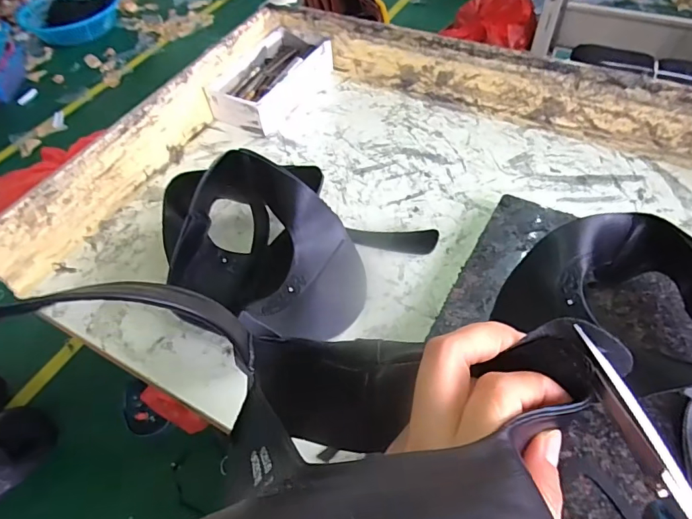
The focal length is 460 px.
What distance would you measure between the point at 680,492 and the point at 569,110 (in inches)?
22.01

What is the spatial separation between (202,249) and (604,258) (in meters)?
0.397

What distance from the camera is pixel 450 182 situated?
0.582 metres

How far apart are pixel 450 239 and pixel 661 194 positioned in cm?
25.8

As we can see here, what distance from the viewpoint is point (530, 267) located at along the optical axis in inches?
16.73

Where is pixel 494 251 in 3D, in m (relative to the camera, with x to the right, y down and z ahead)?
(0.154, -0.008, 0.481)

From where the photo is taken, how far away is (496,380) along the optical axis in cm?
18.0

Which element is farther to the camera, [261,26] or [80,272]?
[261,26]

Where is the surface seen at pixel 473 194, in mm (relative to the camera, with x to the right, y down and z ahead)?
(156, -80, 567)

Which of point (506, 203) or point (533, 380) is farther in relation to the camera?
point (506, 203)

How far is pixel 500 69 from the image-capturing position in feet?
2.080

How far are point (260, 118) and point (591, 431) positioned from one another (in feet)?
1.771

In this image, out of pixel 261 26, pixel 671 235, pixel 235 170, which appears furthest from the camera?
pixel 261 26

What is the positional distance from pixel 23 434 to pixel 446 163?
1.262m

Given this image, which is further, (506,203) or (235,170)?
(506,203)

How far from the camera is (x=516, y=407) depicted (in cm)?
17.5

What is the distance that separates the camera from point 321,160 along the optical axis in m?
0.628

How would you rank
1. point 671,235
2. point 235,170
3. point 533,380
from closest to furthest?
point 533,380 < point 671,235 < point 235,170

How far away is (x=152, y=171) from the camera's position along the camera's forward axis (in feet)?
2.093

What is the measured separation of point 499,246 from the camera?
48.4 centimetres

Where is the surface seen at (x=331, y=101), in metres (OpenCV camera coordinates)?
(-0.023, -0.243, 0.713)

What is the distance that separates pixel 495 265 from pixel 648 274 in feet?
0.477

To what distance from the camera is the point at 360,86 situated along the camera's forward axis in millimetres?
735
